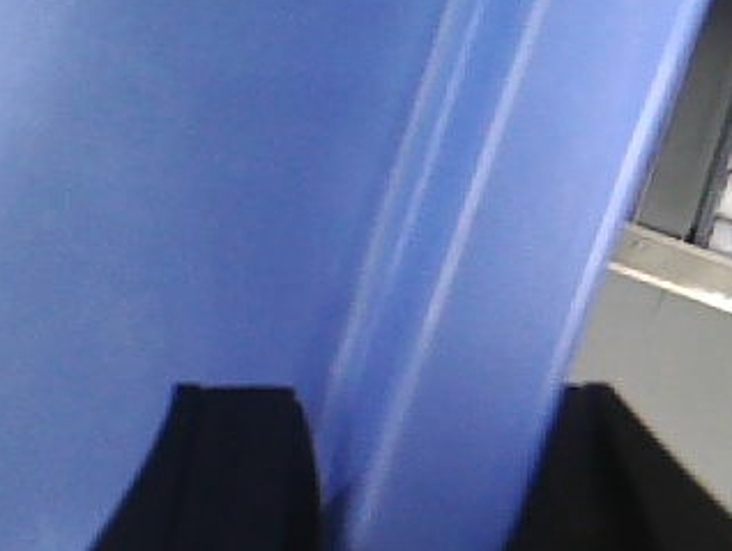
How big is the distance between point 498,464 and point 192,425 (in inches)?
1.07

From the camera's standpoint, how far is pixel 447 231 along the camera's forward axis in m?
0.101

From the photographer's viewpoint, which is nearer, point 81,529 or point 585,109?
point 585,109

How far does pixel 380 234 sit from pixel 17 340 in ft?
0.179

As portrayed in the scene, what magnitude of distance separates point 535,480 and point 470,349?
12mm

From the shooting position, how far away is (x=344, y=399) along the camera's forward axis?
12.9cm

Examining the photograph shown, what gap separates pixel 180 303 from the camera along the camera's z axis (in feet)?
0.516

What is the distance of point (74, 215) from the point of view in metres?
0.157

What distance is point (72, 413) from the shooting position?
0.161 metres

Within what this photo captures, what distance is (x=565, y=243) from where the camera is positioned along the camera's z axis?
0.096 metres

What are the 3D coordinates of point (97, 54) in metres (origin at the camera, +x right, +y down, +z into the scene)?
(-0.037, -0.030, 0.154)

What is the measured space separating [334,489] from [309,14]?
6.7 centimetres

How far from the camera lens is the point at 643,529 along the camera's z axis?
8.8 centimetres

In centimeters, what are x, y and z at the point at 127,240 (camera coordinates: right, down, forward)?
(-3.3, -0.5, 15.7)

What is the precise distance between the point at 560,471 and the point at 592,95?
0.105 feet

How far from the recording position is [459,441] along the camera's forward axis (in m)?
0.098

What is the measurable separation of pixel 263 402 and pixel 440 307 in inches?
0.77

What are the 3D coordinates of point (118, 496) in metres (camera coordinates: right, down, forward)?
(-0.034, 0.030, 0.162)

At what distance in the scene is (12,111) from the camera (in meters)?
0.155

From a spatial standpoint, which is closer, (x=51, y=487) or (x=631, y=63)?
(x=631, y=63)
